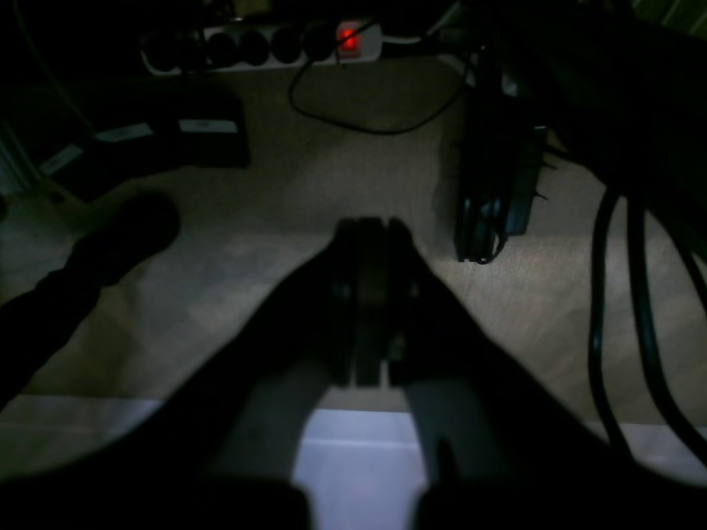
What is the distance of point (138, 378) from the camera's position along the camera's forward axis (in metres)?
1.174

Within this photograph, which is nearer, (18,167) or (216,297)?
(18,167)

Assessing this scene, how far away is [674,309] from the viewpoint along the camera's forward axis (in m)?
0.863

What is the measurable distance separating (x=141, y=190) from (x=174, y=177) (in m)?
0.083

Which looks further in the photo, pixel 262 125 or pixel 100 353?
pixel 100 353

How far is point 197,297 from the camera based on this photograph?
949mm

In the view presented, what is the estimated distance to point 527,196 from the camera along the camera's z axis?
0.650 meters

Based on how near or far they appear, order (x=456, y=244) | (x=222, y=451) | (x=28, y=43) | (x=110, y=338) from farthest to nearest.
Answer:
(x=110, y=338), (x=456, y=244), (x=28, y=43), (x=222, y=451)

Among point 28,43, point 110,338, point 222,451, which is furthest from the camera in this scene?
point 110,338

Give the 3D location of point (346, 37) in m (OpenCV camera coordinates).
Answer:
(-0.008, -0.283, 0.499)

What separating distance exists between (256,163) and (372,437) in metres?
0.815

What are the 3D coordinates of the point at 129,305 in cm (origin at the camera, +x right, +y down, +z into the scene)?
(-54.9, 9.9, 99.5)

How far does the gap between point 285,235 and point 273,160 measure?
16.1cm

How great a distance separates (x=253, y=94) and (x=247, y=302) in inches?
18.56

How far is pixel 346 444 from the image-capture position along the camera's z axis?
1.119 meters

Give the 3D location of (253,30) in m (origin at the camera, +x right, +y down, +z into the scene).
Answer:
(-0.126, -0.298, 0.512)

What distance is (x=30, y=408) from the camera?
48.35 inches

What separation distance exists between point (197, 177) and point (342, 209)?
280 mm

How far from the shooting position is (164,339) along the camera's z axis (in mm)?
1056

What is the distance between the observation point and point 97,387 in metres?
1.223

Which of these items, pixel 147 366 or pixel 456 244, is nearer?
pixel 456 244

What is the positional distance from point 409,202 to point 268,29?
0.365 m

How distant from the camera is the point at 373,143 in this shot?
684mm
